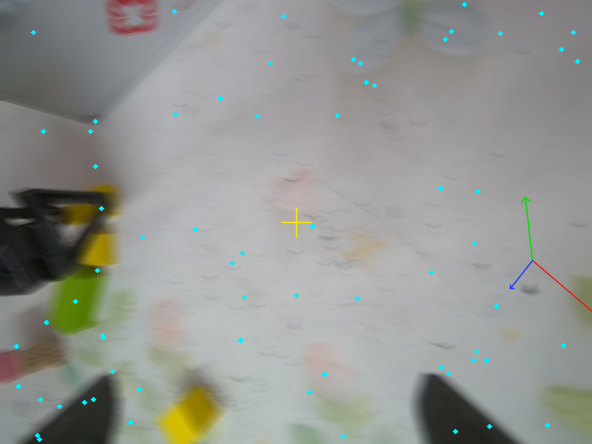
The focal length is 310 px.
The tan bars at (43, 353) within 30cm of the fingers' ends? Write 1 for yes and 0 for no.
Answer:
0
